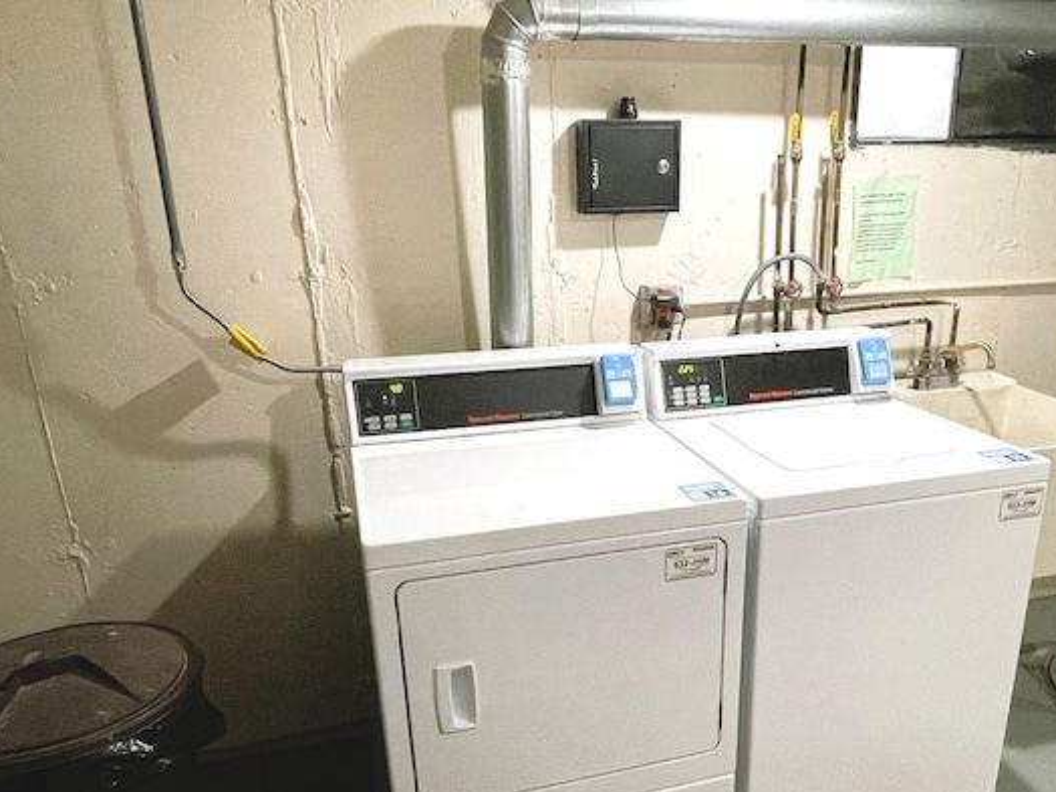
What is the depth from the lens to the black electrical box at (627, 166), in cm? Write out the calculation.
Edges: (574, 166), (680, 166)
Real size across the line of sight ~ 24.8 cm
Apparent size = 680 - 574 = 106 px
Focal length ~ 880 px
Depth = focal length * real size / apparent size = 880 * 24.8 / 106 = 205.9 cm
